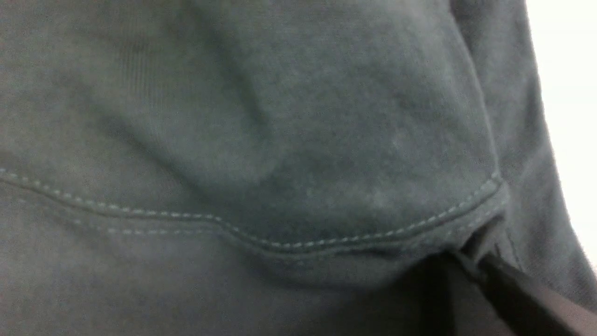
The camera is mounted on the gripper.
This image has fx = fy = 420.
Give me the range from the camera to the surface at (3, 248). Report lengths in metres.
0.115
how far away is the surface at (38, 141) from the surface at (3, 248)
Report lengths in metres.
0.031
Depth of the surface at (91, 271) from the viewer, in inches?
4.6
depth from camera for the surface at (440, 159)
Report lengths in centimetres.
9.9
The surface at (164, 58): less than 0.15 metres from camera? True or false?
true
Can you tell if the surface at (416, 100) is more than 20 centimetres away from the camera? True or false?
false
